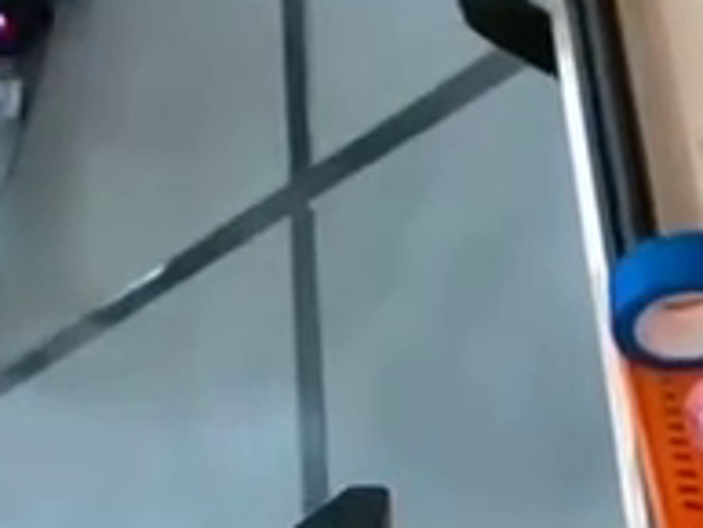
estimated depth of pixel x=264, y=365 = 231 cm
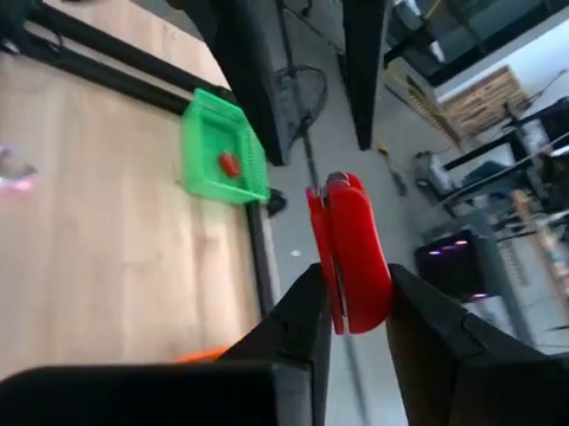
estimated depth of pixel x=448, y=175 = 363 cm
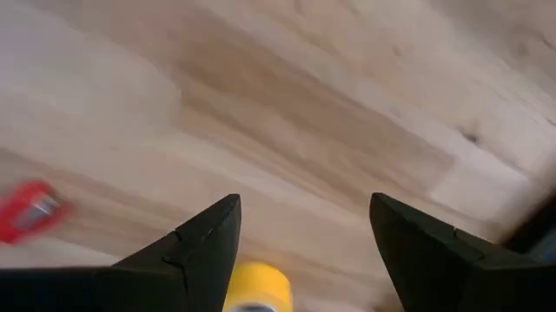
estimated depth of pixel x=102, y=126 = 15 cm
